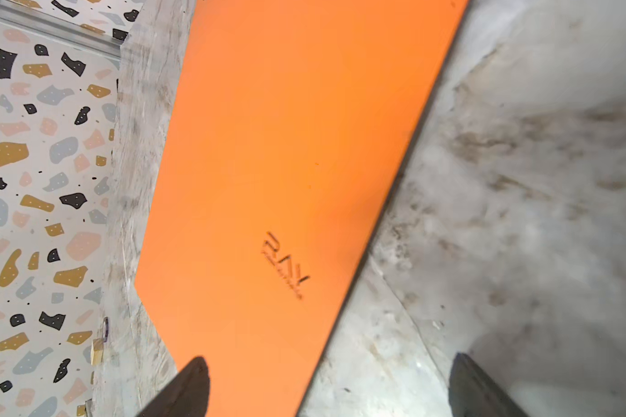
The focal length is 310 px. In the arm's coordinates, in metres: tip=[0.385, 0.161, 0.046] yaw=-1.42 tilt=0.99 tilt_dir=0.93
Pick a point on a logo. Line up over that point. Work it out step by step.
Logo: pixel (280, 261)
Where the gripper would land: (386, 349)
Error right in the picture: about -0.059 m
Error up in the picture: about 0.030 m
Picture right, in the arm's axes = (cos(yaw), sin(yaw)) = (cos(-1.42), sin(-1.42)) = (0.150, -0.989)
Picture up, in the arm's axes = (-sin(yaw), cos(yaw)) = (0.989, 0.150)
Move = error right * picture right + error up * picture up = -0.059 * (0.150, -0.989) + 0.030 * (0.989, 0.150) = (0.021, 0.063) m
Goal = tip + move = (0.385, 0.161) + (0.021, 0.063) = (0.406, 0.224) m
Distance to move = sqrt(0.021^2 + 0.063^2) = 0.066 m
Lined up before moving (within 0.02 m)? 0.066 >= 0.02, so no
